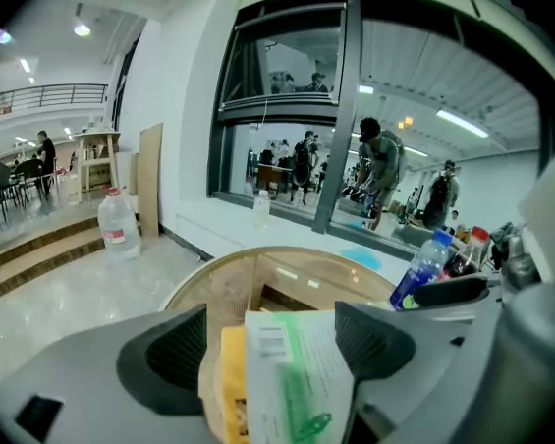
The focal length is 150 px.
- If you measured from the camera, would the spot at (236, 243) or the spot at (334, 266) be closer?
= spot at (334, 266)
- The spot at (237, 117): how much farther than the spot at (288, 302)? Report lengths in centimeters. Roughly is fine.
= 21
- Which sits closer to the camera, the spot at (194, 239) or the spot at (296, 107), in this frame?
= spot at (296, 107)
- How long would a straight line from the spot at (334, 266) to the spot at (237, 117) be? Report lengths in centimeters. Roughly is fine.
= 108
- depth of the spot at (249, 287)
Report lengths in centimeters. Roughly is fine.
= 48
